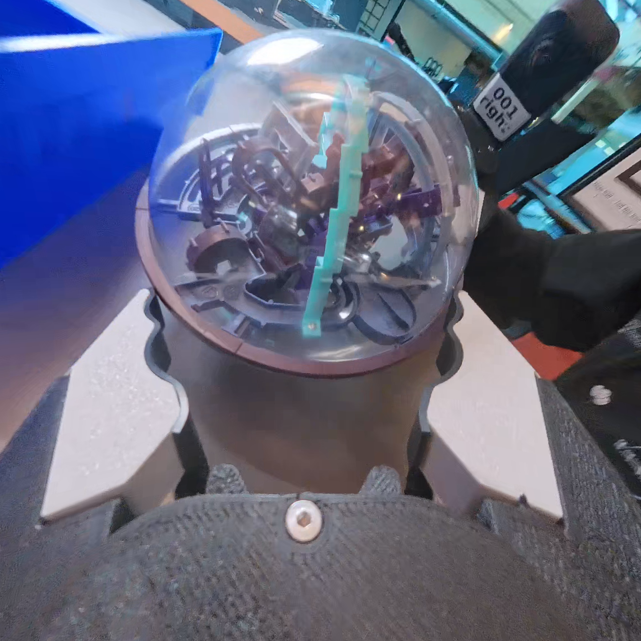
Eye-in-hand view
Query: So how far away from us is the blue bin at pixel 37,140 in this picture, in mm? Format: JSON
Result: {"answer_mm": 120}
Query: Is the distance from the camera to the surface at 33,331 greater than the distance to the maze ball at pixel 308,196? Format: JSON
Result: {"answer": true}
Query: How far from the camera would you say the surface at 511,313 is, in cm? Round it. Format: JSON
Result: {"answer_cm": 42}
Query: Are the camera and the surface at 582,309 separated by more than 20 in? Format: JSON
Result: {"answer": false}
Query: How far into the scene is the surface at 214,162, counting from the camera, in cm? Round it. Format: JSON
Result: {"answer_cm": 11}
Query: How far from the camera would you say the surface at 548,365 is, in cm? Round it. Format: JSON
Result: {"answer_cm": 81}
